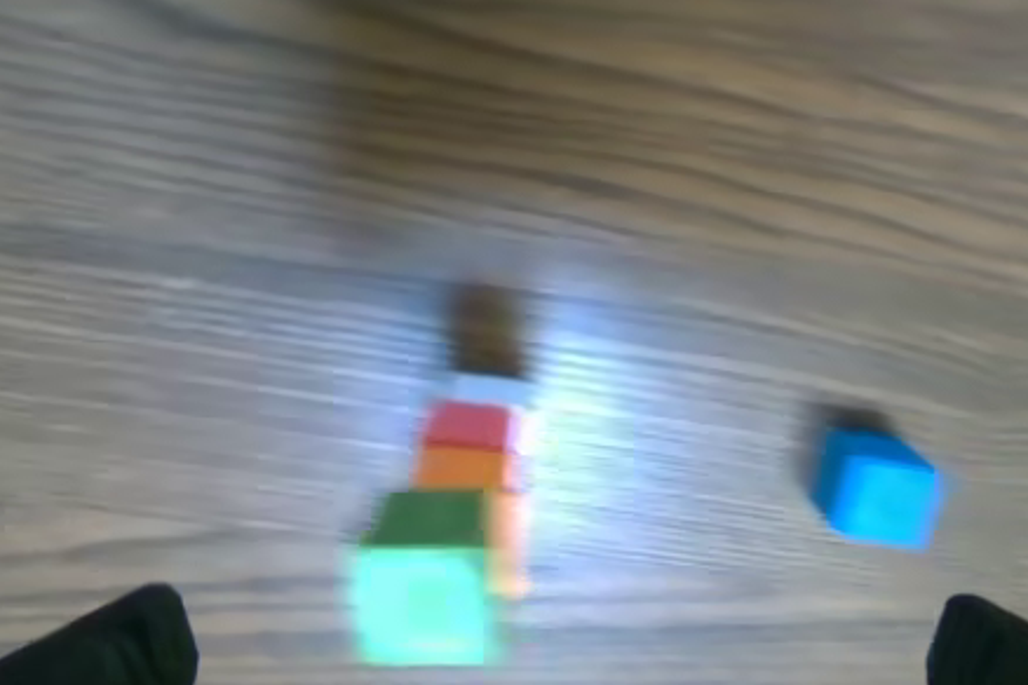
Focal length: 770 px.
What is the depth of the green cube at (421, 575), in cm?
15.8
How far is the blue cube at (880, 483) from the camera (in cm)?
24.5
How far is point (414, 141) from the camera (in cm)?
21.9
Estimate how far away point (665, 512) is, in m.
0.254
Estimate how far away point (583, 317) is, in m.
0.234
